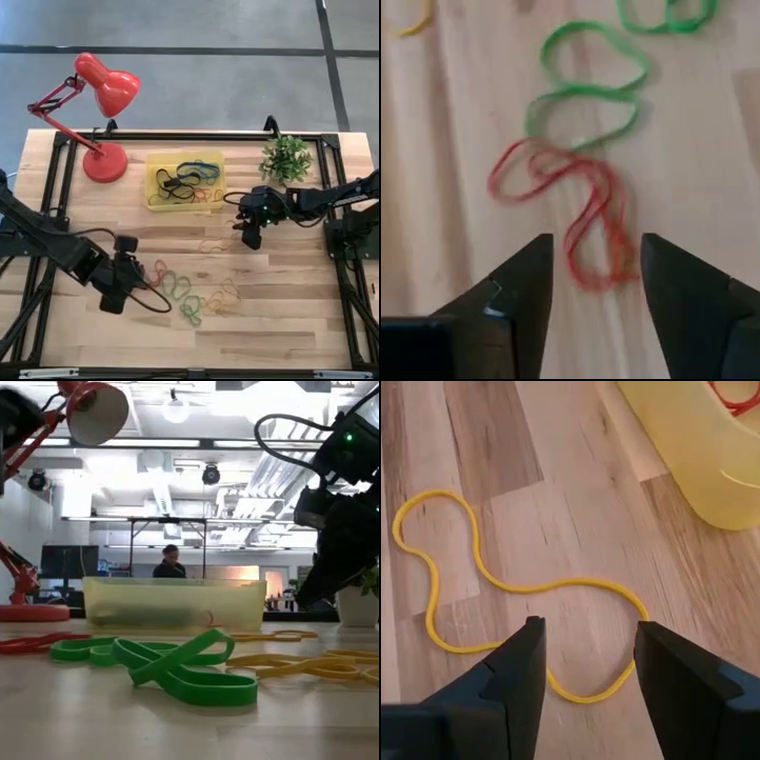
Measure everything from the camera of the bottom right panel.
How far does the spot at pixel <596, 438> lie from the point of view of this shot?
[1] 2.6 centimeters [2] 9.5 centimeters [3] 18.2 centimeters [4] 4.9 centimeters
[3]

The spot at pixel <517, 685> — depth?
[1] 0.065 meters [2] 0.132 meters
[1]

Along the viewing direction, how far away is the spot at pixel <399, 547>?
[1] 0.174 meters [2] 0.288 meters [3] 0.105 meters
[1]

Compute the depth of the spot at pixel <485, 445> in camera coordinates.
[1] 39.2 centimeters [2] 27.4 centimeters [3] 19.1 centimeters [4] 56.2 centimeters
[3]

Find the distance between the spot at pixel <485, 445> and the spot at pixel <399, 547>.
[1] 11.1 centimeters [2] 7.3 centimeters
[2]

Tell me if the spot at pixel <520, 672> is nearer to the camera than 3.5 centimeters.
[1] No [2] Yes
[1]

